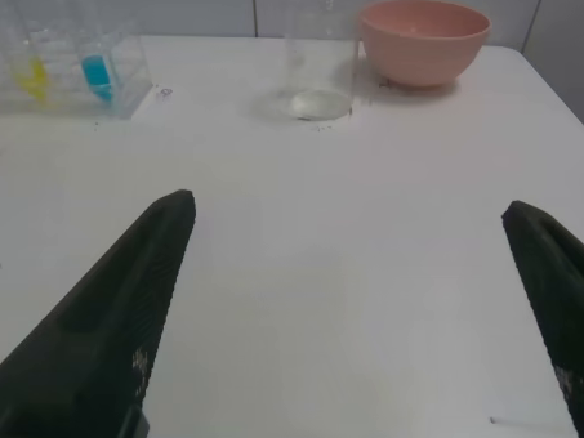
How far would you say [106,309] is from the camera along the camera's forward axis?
82 mm

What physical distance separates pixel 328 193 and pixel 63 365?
294 millimetres

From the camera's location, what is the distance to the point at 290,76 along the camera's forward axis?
45.3cm

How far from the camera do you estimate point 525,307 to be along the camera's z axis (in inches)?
10.20

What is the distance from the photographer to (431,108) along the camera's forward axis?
0.46 meters

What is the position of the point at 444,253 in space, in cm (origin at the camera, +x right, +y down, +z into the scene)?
(11.0, 2.5, 29.7)

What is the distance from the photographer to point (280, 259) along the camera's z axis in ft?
0.97

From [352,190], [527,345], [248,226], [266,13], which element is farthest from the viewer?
[266,13]

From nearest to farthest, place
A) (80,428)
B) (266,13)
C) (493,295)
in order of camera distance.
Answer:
(80,428) → (493,295) → (266,13)

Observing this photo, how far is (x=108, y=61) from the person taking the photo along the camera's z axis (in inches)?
16.97

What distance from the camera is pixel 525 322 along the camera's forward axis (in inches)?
9.85

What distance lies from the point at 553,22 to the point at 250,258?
1.901 ft

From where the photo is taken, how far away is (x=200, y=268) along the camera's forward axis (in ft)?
0.96

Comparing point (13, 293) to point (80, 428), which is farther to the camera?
point (13, 293)

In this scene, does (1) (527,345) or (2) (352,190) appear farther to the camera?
(2) (352,190)

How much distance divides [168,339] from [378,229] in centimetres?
16.7

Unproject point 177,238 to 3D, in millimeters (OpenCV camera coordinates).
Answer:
(-30, 5, 111)

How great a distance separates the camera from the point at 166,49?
60.4 cm

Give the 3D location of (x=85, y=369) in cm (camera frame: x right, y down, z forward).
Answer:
(-3.3, 2.4, 6.9)

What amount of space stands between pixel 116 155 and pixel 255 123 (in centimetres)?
13.9

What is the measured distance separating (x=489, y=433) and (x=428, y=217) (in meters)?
0.17

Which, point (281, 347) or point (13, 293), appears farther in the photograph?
point (13, 293)

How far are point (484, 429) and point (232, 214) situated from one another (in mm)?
223
